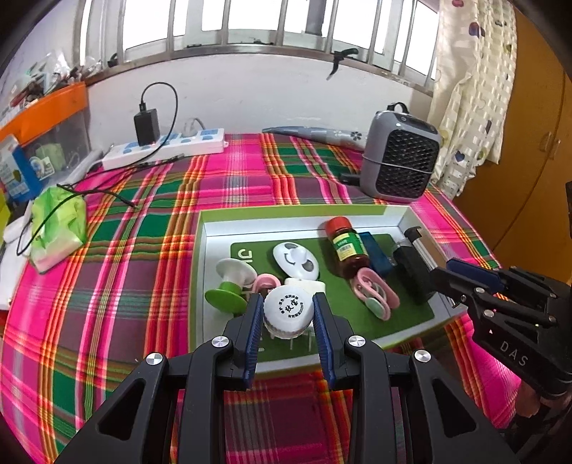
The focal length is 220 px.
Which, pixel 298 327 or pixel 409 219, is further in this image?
pixel 409 219

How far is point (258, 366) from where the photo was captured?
0.449 feet

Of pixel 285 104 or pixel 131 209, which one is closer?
pixel 131 209

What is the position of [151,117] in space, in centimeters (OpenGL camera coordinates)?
(-24.0, 22.5, -29.4)

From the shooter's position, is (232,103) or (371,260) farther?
(232,103)

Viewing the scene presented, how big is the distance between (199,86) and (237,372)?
590 mm

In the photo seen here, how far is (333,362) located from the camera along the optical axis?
0.071 m

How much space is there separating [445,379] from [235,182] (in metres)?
0.290

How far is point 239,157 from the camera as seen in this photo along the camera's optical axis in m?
0.352

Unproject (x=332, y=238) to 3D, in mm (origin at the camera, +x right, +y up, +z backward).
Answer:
(44, 3, -205)

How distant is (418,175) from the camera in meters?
0.261

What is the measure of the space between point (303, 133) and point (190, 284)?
405 millimetres

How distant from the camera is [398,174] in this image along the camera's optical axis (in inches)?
10.30

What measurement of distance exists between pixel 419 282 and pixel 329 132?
362 mm

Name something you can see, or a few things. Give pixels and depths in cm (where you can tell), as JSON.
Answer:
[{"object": "black adapter", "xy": [146, 127], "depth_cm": 30.1}, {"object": "grey fan heater", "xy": [399, 164], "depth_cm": 25.2}, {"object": "black block", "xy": [412, 275], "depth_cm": 18.1}, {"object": "wooden cupboard", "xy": [528, 160]}, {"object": "small white-capped bottle", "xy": [287, 307], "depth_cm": 11.0}, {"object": "green tissue pack", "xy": [57, 221]}]

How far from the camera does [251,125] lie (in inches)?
20.86

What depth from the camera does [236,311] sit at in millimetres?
157

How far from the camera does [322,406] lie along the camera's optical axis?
121mm
